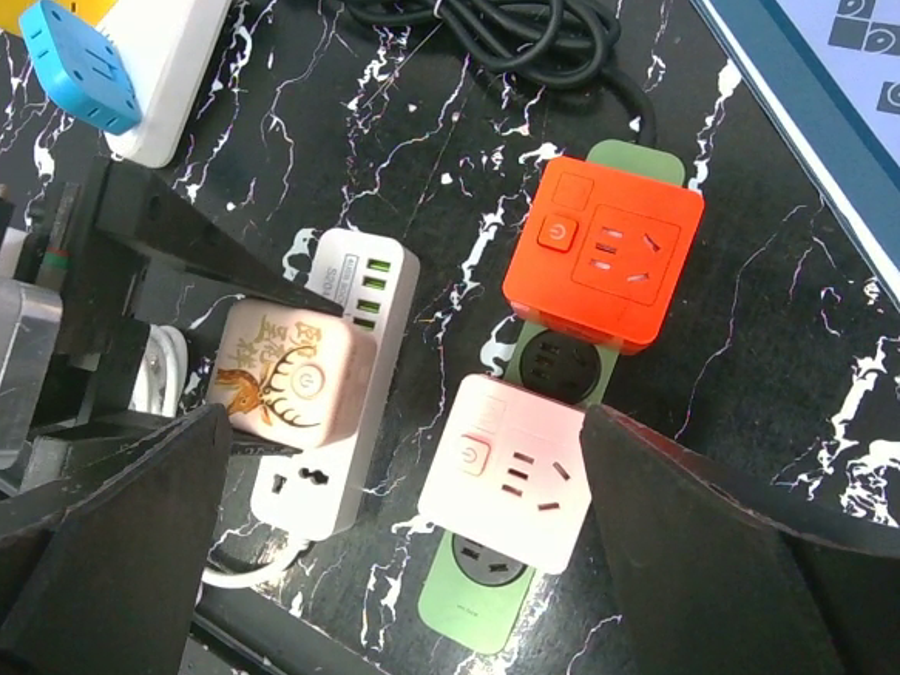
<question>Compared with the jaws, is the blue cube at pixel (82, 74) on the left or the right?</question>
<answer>Left.</answer>
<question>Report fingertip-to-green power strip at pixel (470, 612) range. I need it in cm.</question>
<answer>~17.3 cm.</answer>
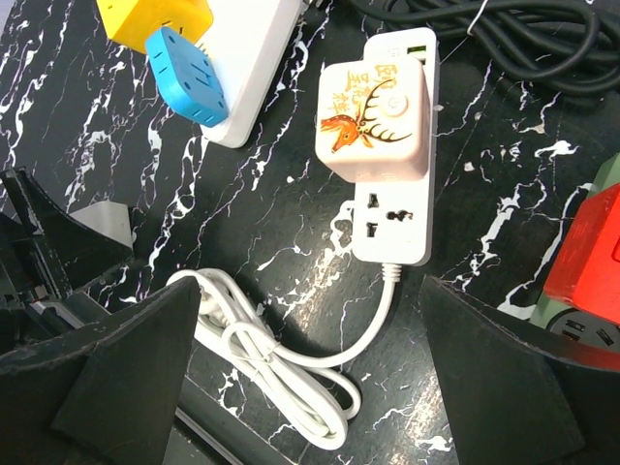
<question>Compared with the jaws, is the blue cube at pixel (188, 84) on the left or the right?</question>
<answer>Left.</answer>
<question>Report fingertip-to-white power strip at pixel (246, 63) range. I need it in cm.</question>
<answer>~21.3 cm.</answer>
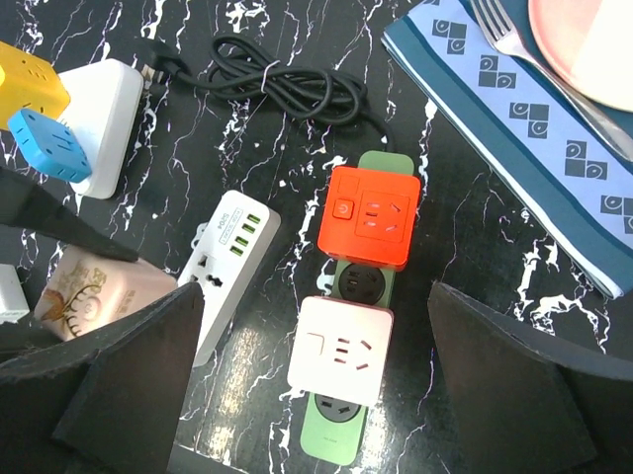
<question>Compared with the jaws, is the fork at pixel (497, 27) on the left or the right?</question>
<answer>Right.</answer>
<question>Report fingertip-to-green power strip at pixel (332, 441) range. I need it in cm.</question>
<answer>~19.8 cm.</answer>
